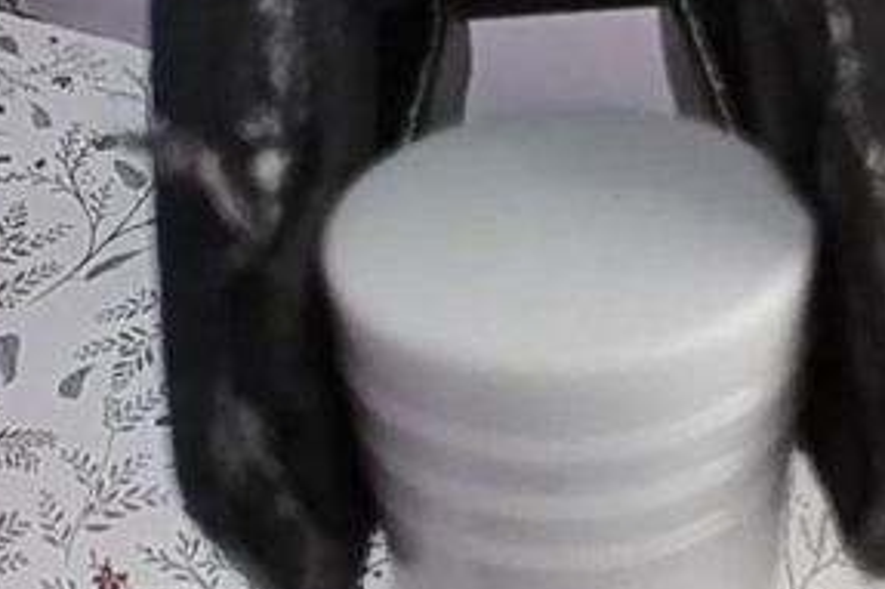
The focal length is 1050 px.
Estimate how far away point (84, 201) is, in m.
0.524
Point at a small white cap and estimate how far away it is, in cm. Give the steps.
Position in the image: (572, 272)
Edges: (336, 307), (812, 243)
Size in pixels = √((812 − 336)² + (307 − 243)²) = 480 px
True size ≈ 1.8 cm
Depth = focal length × true size / size in pixels = 1050 × 1.8 / 480 = 3.9 cm
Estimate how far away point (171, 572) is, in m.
0.371
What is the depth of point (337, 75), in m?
0.043
